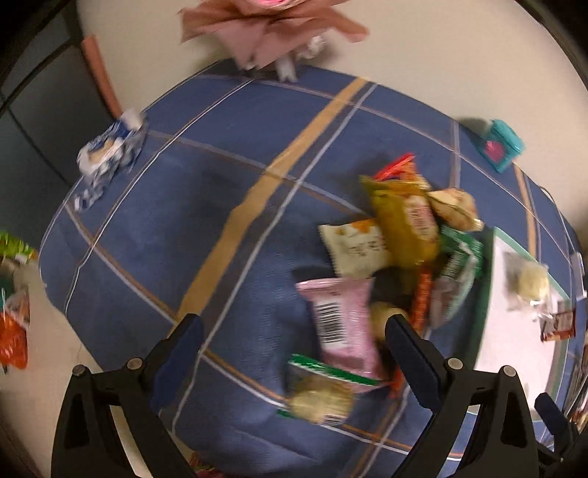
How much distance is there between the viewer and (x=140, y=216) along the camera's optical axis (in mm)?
244

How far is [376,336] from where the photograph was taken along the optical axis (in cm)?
17.0

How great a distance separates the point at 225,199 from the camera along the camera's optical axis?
249 millimetres

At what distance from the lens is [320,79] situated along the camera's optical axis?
374 mm

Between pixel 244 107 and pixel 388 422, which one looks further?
pixel 244 107

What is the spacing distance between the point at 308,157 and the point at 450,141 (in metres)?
0.285

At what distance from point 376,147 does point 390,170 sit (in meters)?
0.088

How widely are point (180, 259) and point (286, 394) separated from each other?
0.566ft

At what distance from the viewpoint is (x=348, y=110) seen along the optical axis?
12.72 inches

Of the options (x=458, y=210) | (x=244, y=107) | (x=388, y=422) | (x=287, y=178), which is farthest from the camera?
(x=244, y=107)

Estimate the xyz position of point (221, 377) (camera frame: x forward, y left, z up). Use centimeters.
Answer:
(17.6, 6.6, -11.4)

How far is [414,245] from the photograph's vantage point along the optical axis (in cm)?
17.0

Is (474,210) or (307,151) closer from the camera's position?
(474,210)

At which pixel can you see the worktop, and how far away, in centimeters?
[228, 154], 27.9 centimeters

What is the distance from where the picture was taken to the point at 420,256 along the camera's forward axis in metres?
0.169

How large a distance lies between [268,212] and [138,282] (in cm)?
17.0

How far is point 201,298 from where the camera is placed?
0.675 ft

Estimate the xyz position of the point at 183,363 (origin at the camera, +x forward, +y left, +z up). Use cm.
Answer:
(7.9, 4.6, -4.7)
